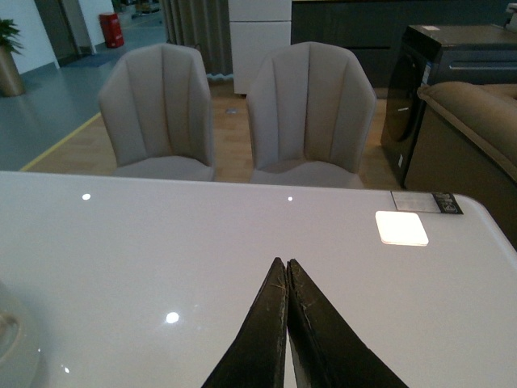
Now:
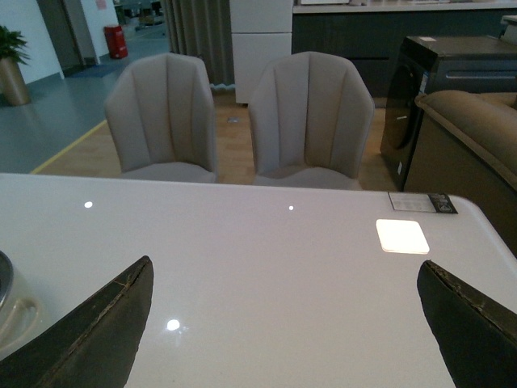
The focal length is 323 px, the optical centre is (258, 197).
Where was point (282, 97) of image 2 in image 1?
[281, 89]
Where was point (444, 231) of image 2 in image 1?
[449, 232]
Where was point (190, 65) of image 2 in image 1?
[186, 56]
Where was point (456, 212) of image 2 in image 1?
[461, 212]
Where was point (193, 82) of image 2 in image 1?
[189, 74]
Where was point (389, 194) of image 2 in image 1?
[392, 193]
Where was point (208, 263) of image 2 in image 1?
[204, 266]
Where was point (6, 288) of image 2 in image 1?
out of view
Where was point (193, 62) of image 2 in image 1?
[189, 53]
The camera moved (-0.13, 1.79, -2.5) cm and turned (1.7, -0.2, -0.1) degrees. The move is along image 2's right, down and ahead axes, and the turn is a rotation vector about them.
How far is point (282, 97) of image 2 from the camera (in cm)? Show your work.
In image 1: (281, 89)
Lens distortion: small
Without the rotation = (281, 89) rotated by (-1.7, 0.2, 0.1) degrees = (282, 100)
Parallax in y = 100 - 97 = 3 px, too small to triangulate
Estimated depth ≈ 118.6 cm
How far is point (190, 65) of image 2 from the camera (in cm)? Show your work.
In image 1: (186, 56)
Lens distortion: small
Without the rotation = (186, 56) rotated by (-1.7, 0.2, 0.1) degrees = (188, 67)
Parallax in x = 188 - 190 = -2 px, too small to triangulate
Estimated depth ≈ 118.1 cm
